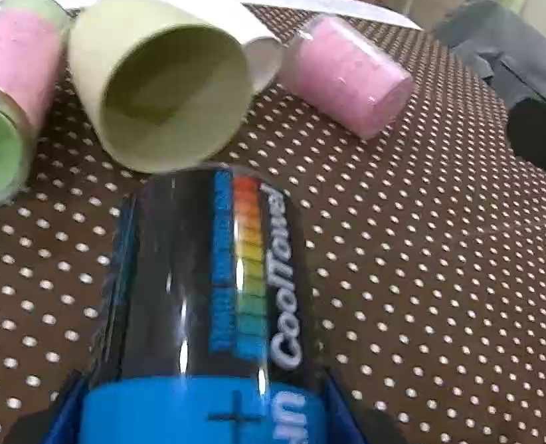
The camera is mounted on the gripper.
**Give the 3D distance separating the spot at column 446, row 328 and the blue-and-black cup @ column 208, row 359. Use a full sentence.**
The direct distance between the spot at column 446, row 328 and the blue-and-black cup @ column 208, row 359 works out to 0.149 metres.

**the blue-and-black cup @ column 208, row 359 vs the spot at column 186, row 209, which is further away
Use a full sentence.**
Given the blue-and-black cup @ column 208, row 359 and the spot at column 186, row 209, the farther one from the lens is the spot at column 186, row 209.

**Relative to the spot at column 493, row 317, how far back does the spot at column 478, row 161 sit? Use a full sentence.**
The camera's distance to the spot at column 478, row 161 is greater than its distance to the spot at column 493, row 317 by 0.102 metres.

**what depth is the spot at column 226, row 26 at
Use a full sentence.**
The spot at column 226, row 26 is at a depth of 0.225 metres.

**How far is the spot at column 231, row 89 from me, looking through this camera? Use a full sentence.**
The z-distance from the camera to the spot at column 231, row 89 is 0.202 metres.

